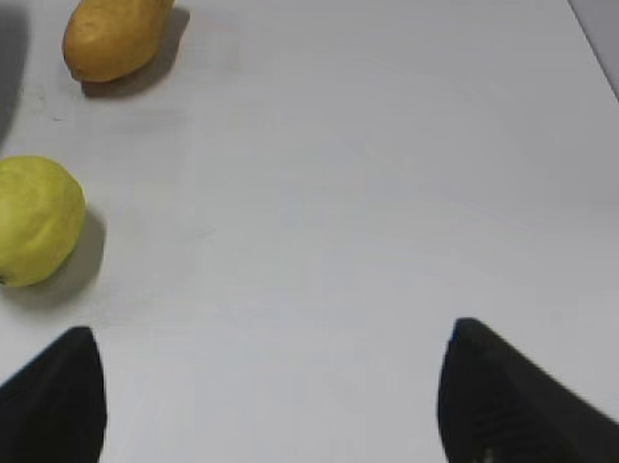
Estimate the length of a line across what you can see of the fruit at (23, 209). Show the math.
Physical size ≈ 7.1 cm
Edge pixels: (23, 157), (23, 285)
Apparent size = 285 - 157 = 128 px
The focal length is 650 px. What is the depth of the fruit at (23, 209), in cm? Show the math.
Depth = focal length · physical size / apparent size = 650 · 7.1 / 128 = 36.1 cm
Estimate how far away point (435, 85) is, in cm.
47.3
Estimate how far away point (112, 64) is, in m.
0.438
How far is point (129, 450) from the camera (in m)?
0.319
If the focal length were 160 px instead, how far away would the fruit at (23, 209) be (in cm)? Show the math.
Depth = focal length · physical size / apparent size = 160 · 7.1 / 128 = 8.9 cm
